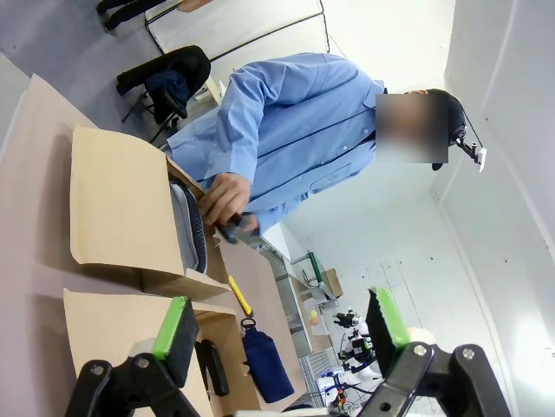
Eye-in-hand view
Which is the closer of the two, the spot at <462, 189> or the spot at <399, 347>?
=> The spot at <399, 347>.
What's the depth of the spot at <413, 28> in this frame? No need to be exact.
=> Around 8 feet.
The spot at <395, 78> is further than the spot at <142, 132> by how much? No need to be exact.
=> Around 3 feet.
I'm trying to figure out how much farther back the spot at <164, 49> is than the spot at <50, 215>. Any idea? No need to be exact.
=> Around 8 feet.
